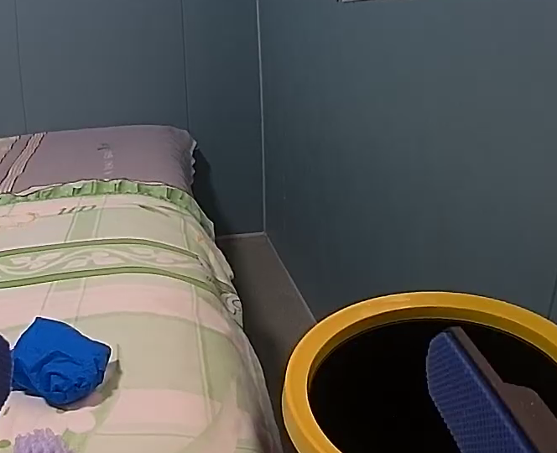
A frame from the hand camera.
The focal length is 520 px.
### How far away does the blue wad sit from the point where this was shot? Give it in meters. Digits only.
0.39

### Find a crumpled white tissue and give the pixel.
Can't see any crumpled white tissue

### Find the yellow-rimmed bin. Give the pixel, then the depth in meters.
column 377, row 408, 0.51 metres

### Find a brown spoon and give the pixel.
Not in this picture

